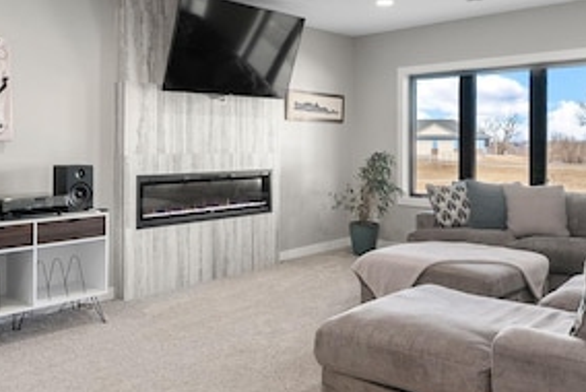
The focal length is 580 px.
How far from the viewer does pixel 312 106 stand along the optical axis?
651 centimetres

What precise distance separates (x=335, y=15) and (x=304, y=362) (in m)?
3.76

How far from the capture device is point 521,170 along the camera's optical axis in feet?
19.1

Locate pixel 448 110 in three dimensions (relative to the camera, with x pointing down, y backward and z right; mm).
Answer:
(-972, -6373, 1749)

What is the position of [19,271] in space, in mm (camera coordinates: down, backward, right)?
(499, -3999, -1853)

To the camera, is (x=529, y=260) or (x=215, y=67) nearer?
(x=529, y=260)

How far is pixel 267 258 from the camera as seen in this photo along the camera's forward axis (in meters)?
5.89

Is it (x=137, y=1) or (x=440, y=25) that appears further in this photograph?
(x=440, y=25)

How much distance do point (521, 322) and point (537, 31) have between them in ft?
12.8

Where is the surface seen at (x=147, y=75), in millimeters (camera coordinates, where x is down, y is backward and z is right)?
(-1009, -4734, -1194)

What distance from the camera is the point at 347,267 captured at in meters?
5.87

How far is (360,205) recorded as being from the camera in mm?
6808

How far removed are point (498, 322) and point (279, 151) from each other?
3.86 m

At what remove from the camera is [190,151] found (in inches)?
203

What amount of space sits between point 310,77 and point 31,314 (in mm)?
3737

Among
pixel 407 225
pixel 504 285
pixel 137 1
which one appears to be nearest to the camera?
pixel 504 285

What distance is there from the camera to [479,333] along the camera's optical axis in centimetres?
228

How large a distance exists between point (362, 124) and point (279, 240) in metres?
1.85

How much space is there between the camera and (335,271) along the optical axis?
566 cm

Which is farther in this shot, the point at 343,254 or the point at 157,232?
the point at 343,254

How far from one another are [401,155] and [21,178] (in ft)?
13.3

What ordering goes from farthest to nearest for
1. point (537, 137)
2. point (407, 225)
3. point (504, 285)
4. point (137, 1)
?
point (407, 225), point (537, 137), point (137, 1), point (504, 285)

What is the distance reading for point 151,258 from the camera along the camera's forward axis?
4874 mm
